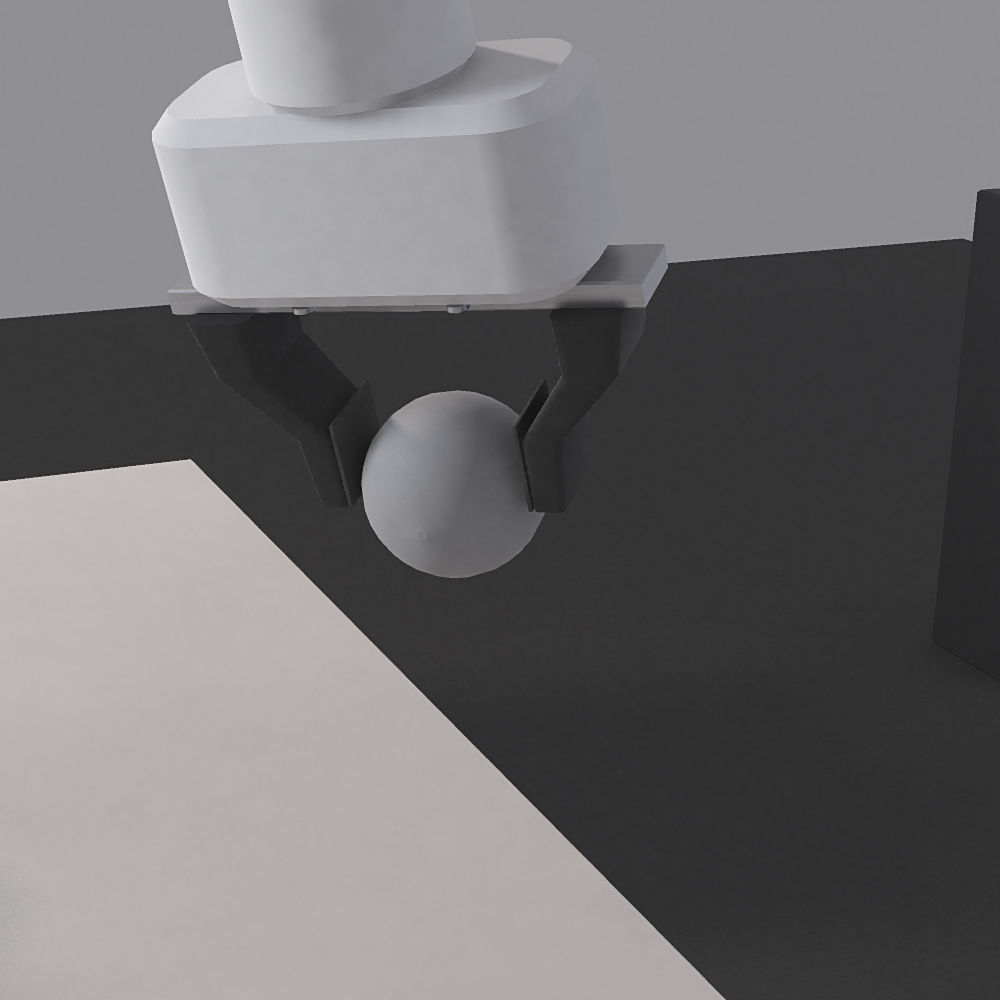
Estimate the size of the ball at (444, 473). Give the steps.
Actual size ≈ 4.0 cm
Edge pixels: (424, 396), (471, 575)
Size in pixels = sqrt((471 - 424)^2 + (575 - 396)^2) = 185 px
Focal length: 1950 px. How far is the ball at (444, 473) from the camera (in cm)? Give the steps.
Distance = focal length * actual size / size in pixels = 1950 * 4.0 / 185 = 42.2 cm
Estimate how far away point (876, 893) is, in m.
2.405
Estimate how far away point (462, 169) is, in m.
0.364
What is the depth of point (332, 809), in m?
0.676
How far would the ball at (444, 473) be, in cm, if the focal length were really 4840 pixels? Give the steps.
Distance = focal length * actual size / size in pixels = 4840 * 4.0 / 185 = 104.6 cm
